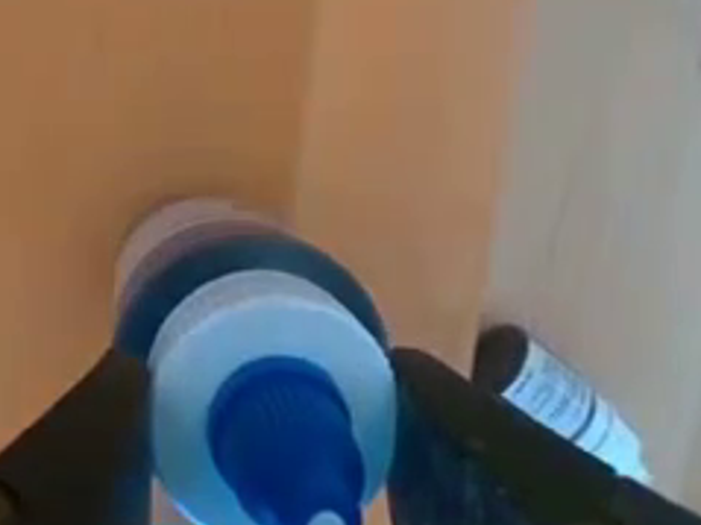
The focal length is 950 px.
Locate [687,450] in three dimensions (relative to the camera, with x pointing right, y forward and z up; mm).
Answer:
(78, 245, -44)

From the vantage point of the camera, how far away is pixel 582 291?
225 millimetres

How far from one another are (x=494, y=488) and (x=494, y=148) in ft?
0.459

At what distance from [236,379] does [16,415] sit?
0.109 metres

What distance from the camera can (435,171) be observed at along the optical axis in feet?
0.678

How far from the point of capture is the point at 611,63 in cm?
21.5

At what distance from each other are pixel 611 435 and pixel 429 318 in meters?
0.046

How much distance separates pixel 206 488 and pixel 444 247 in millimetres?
123

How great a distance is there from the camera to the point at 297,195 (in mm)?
198

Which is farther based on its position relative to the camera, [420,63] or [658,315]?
[658,315]

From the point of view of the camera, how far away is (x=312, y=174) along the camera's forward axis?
19.8 cm

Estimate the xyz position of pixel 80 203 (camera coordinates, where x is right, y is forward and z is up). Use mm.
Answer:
(-53, 183, 12)

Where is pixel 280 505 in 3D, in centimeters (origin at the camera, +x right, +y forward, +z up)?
(-0.6, 8.5, -2.2)

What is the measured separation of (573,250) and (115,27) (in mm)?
111

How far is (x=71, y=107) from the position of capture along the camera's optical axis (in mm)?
178

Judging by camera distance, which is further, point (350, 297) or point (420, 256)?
point (420, 256)

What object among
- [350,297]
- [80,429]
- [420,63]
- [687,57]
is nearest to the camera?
[80,429]

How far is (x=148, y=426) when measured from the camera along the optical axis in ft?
0.305

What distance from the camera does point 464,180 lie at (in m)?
0.210

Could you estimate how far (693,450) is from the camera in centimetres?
24.5

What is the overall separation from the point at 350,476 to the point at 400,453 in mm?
10

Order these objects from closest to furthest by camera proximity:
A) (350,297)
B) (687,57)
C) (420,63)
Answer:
(350,297) < (420,63) < (687,57)

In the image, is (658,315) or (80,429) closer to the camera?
(80,429)
